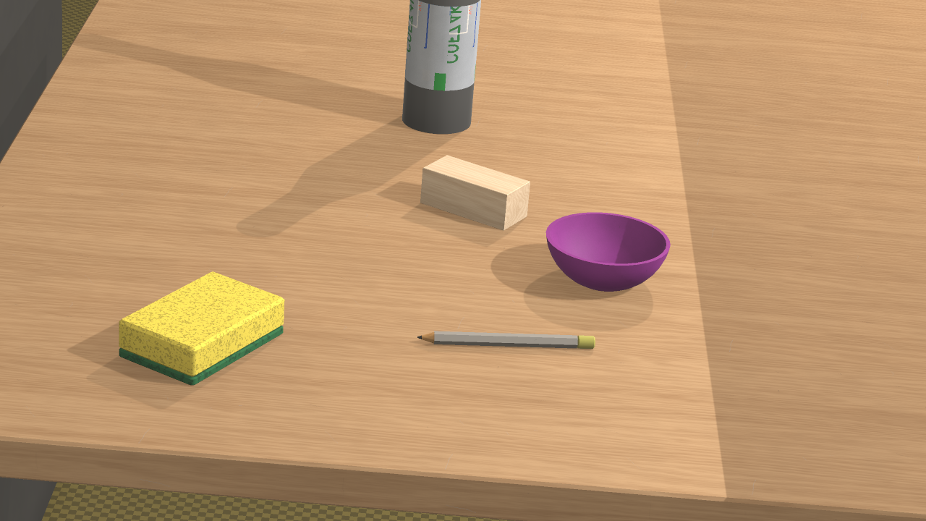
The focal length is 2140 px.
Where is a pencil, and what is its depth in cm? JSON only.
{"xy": [510, 339], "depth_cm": 148.9}
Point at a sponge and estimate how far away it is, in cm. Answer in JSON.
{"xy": [201, 328], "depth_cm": 142.4}
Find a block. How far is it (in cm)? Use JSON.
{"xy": [474, 192], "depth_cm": 167.1}
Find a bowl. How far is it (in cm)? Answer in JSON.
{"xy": [606, 250], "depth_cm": 162.6}
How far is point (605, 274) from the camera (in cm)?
155.2
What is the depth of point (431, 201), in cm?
169.7
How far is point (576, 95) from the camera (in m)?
1.95
